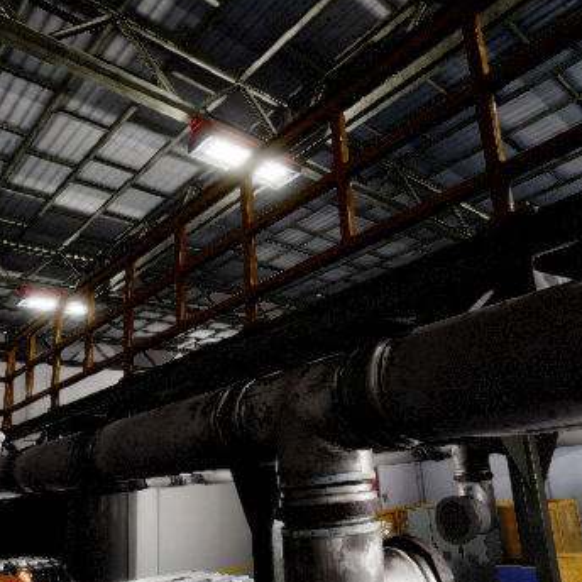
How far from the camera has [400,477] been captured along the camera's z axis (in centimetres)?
3093

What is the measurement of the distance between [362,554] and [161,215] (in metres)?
10.9

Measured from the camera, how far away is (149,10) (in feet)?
24.9

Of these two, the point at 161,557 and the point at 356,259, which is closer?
the point at 161,557

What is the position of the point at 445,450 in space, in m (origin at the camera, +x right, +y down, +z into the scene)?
(2.15, 2.22, 7.10)

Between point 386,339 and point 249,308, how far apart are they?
1702 mm

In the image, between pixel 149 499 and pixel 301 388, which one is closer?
pixel 301 388

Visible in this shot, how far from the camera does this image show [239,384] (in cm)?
308

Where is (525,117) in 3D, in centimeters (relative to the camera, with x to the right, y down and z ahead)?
(436, -314, 991)

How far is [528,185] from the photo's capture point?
12.2 m

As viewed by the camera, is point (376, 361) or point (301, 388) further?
point (301, 388)

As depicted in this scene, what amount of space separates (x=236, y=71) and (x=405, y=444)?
7.55 metres

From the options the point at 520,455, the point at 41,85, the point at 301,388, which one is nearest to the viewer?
the point at 301,388

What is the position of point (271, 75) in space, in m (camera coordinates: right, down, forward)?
(-0.24, -3.27, 8.74)

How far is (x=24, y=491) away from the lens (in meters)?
5.78

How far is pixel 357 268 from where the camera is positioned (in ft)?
53.3

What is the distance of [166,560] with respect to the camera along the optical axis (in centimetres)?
1260

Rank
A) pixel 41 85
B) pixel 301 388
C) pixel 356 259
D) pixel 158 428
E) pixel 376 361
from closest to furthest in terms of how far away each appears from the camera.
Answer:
pixel 376 361 → pixel 301 388 → pixel 158 428 → pixel 41 85 → pixel 356 259

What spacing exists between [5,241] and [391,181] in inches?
351

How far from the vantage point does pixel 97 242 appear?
1377cm

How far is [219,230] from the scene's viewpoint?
13.6 metres

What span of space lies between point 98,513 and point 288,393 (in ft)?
44.8

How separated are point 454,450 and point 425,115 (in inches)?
207
